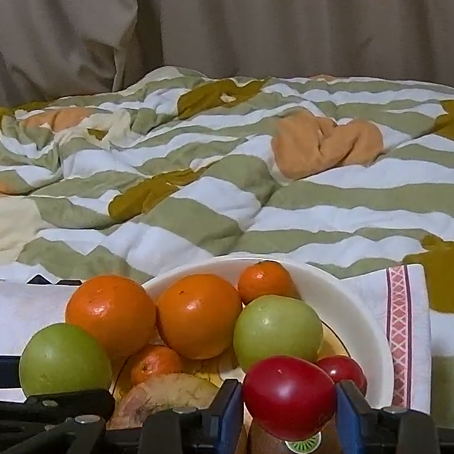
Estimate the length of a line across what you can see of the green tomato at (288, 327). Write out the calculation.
Actual size ≈ 5.4 cm
Endpoints: (233, 335), (322, 323)
Apparent size = √((322 − 233)² + (335 − 323)²) = 90 px
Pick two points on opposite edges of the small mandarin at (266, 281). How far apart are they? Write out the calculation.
Actual size ≈ 3.7 cm
Endpoints: (237, 285), (291, 278)
Apparent size = √((291 − 237)² + (285 − 278)²) = 54 px
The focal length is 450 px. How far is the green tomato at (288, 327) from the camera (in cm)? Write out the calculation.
Distance from the camera = focal length × actual size / apparent size = 450 × 5.4 / 90 = 27.0 cm
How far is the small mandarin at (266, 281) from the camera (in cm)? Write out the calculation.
Distance from the camera = focal length × actual size / apparent size = 450 × 3.7 / 54 = 30.8 cm
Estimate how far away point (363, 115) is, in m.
0.930
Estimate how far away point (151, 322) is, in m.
0.270
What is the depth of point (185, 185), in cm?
78.2
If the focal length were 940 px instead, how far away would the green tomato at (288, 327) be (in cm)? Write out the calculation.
Distance from the camera = focal length × actual size / apparent size = 940 × 5.4 / 90 = 56.4 cm
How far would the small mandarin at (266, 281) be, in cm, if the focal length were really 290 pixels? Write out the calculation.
Distance from the camera = focal length × actual size / apparent size = 290 × 3.7 / 54 = 19.9 cm
